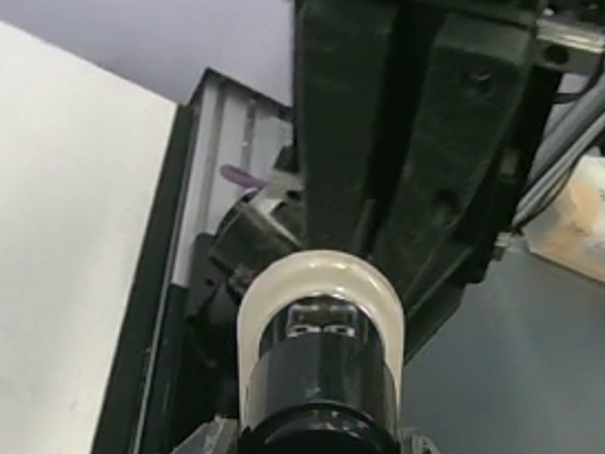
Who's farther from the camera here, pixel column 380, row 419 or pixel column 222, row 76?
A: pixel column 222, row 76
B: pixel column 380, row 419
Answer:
A: pixel column 222, row 76
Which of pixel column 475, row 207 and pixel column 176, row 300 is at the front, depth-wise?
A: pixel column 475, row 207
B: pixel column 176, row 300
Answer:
A: pixel column 475, row 207
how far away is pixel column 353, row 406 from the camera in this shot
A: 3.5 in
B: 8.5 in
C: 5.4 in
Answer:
C: 5.4 in
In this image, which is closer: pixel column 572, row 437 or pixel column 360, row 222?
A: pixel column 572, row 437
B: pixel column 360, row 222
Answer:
B: pixel column 360, row 222
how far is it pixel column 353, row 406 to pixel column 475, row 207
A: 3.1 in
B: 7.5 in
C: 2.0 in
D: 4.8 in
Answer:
D: 4.8 in
